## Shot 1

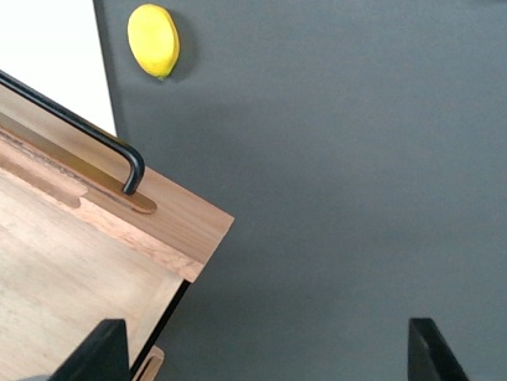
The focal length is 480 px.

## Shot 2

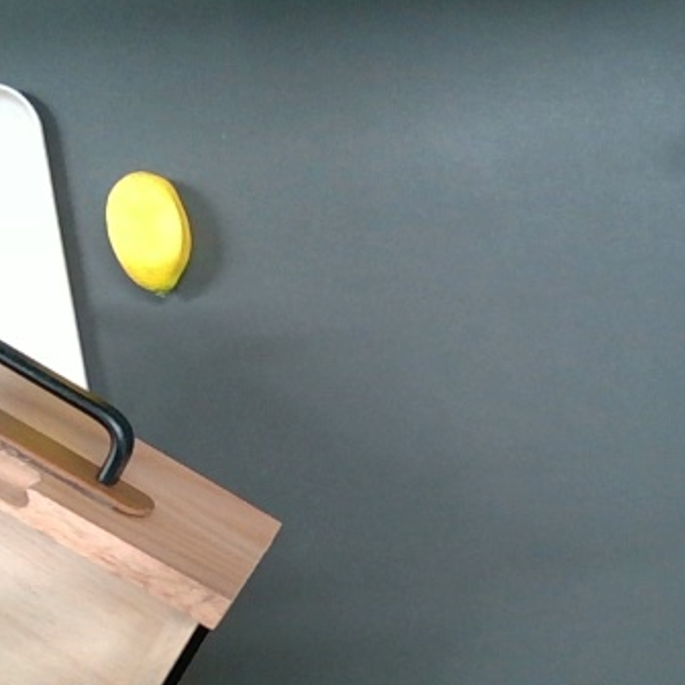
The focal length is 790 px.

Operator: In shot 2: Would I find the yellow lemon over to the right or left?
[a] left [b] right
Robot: a
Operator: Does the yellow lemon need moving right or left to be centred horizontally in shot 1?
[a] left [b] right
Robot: b
